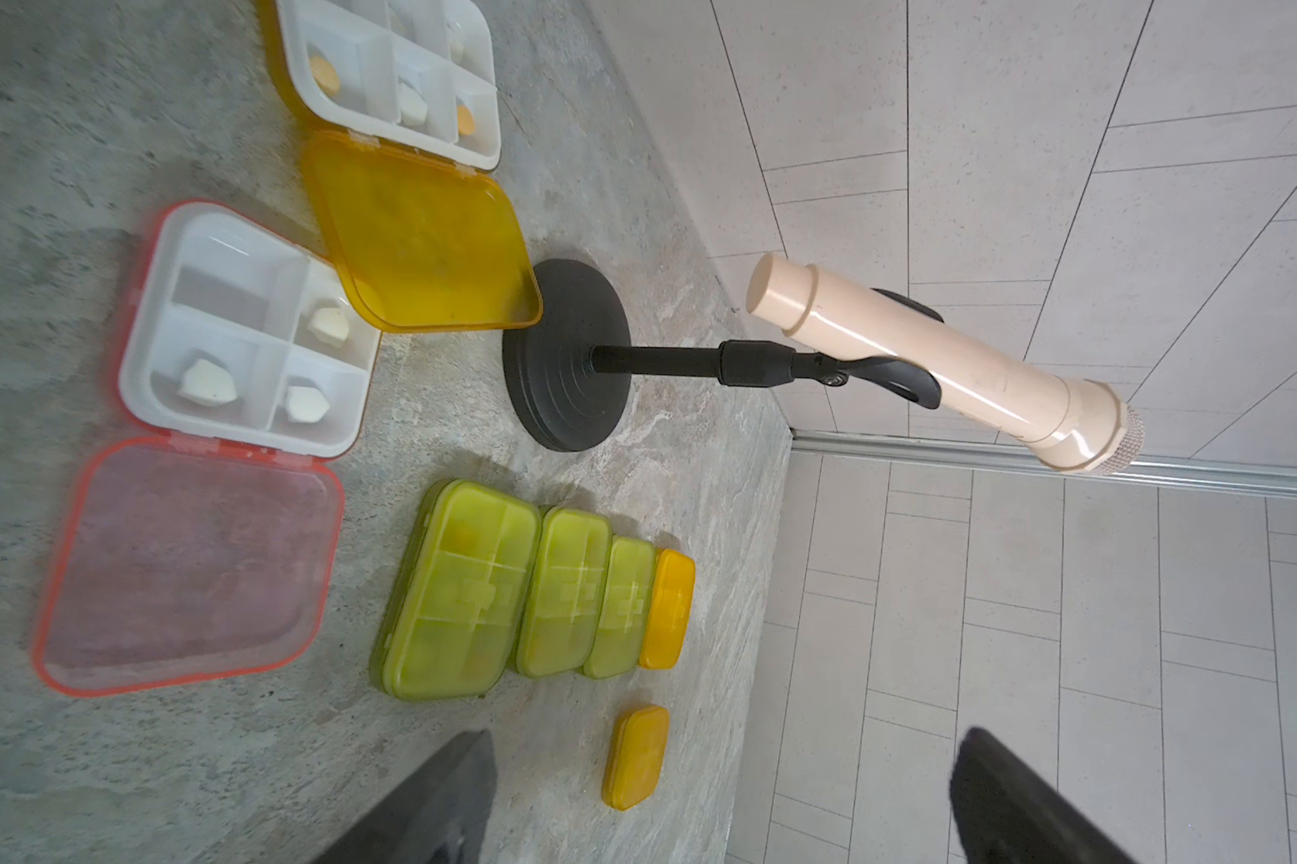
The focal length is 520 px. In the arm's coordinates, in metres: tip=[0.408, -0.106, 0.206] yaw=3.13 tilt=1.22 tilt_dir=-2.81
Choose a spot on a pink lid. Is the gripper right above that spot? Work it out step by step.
Pink lid: pixel (193, 568)
Going straight down, the gripper lands at: (161, 593)
Gap right in the picture ≈ 0.008 m
Gap up in the picture ≈ 0.006 m
Picture right, in the arm's axes = (cos(yaw), sin(yaw)) = (cos(3.13), sin(3.13)) = (-1.000, 0.012)
Picture up, in the arm's axes = (-sin(yaw), cos(yaw)) = (-0.012, -1.000)
Move = gap right · picture right + gap up · picture up = 0.008 · (-1.000, 0.012) + 0.006 · (-0.012, -1.000) = (-0.008, -0.006) m
Goal = tip + move = (0.408, -0.106) + (-0.008, -0.006) = (0.400, -0.112) m
Distance to move = √((-0.008)² + (-0.006)²) = 0.010 m
Lined up (within 0.02 m)? 0.010 < 0.02, so yes
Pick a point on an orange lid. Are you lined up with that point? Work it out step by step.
Orange lid: pixel (402, 205)
Going straight down, the gripper lands at: (161, 593)
Gap right in the picture ≈ 0.081 m
Gap up in the picture ≈ 0.127 m
Picture right, in the arm's axes = (cos(yaw), sin(yaw)) = (cos(3.13), sin(3.13)) = (-1.000, 0.012)
Picture up, in the arm's axes = (-sin(yaw), cos(yaw)) = (-0.012, -1.000)
Move = gap right · picture right + gap up · picture up = 0.081 · (-1.000, 0.012) + 0.127 · (-0.012, -1.000) = (-0.083, -0.126) m
Goal = tip + move = (0.408, -0.106) + (-0.083, -0.126) = (0.325, -0.232) m
Distance to move = √((-0.083)² + (-0.126)²) = 0.151 m
Lined up (within 0.02 m)? 0.151 ≥ 0.02, so no
